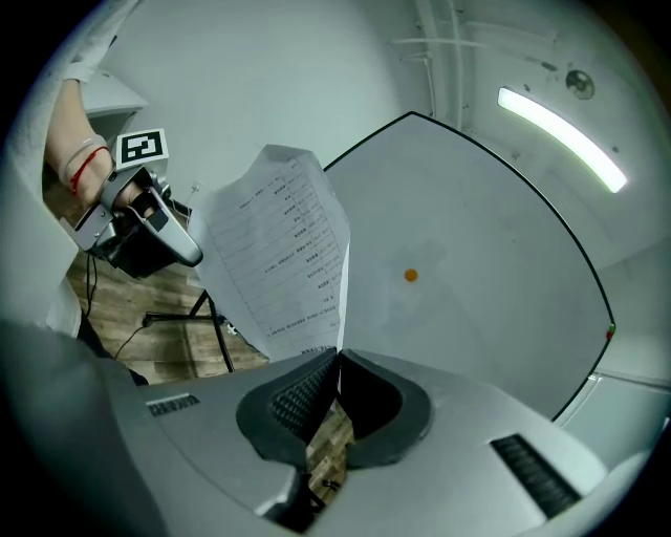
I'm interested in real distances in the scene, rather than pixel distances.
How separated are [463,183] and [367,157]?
363 millimetres

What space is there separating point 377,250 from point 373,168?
1.069 feet

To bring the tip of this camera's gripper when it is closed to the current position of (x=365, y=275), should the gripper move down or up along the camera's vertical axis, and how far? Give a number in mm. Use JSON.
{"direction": "up", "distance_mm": 35}

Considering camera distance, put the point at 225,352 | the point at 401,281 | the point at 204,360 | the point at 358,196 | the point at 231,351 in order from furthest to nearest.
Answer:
the point at 231,351 → the point at 204,360 → the point at 225,352 → the point at 358,196 → the point at 401,281

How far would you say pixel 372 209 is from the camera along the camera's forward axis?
485mm

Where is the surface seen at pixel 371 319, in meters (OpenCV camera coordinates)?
(0.090, 0.136, 0.412)

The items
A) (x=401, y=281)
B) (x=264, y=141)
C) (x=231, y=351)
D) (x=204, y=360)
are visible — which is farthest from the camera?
(x=264, y=141)

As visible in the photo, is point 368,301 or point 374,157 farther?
point 374,157

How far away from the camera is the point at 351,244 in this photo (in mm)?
484

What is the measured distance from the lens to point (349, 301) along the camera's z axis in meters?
0.45

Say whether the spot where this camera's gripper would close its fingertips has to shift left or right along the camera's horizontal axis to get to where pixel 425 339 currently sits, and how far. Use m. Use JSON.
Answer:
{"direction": "right", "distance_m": 0.225}

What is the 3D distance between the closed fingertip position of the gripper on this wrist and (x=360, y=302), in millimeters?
337

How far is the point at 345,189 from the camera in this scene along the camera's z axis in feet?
1.78

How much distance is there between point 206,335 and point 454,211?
63.46 inches

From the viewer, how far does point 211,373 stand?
80.2cm

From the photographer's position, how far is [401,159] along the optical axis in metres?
0.49

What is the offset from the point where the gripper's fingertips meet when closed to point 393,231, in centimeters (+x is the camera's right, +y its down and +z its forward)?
(16.9, -16.4, 33.7)

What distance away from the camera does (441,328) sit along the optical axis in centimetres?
34.0

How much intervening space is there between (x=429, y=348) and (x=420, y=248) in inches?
10.44

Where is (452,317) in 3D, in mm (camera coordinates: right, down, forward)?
(285, 120, 336)

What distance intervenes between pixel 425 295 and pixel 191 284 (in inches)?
66.17

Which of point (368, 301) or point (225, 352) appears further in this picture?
point (225, 352)

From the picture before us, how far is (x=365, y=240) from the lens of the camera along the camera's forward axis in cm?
46.9

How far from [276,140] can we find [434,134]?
1659mm

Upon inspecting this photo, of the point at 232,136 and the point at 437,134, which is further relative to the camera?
the point at 232,136

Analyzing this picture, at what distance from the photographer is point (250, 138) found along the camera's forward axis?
48.50 inches

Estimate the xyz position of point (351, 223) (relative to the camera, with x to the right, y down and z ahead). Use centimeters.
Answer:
(4.4, -14.7, 50.1)
